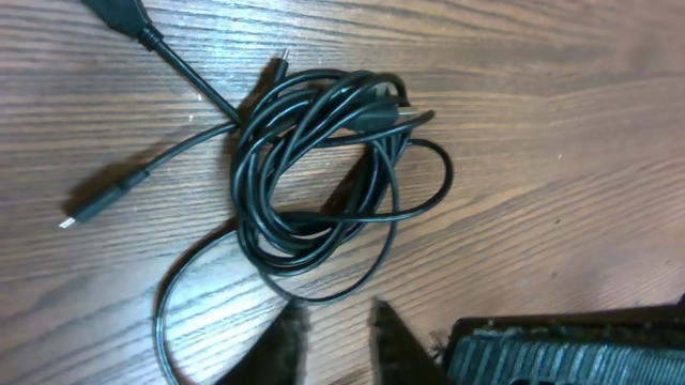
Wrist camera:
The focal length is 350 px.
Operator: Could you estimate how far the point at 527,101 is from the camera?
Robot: 26 cm
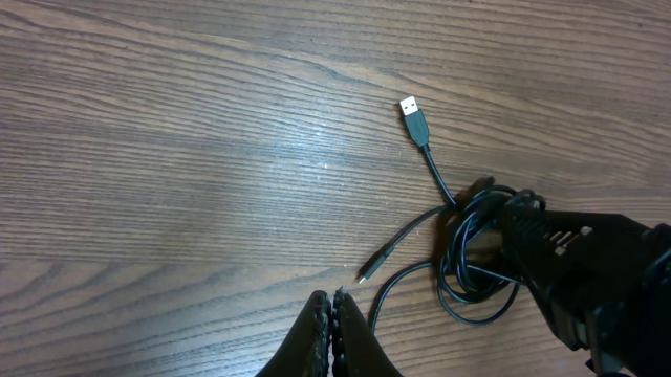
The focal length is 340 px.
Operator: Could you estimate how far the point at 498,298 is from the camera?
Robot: 31 cm
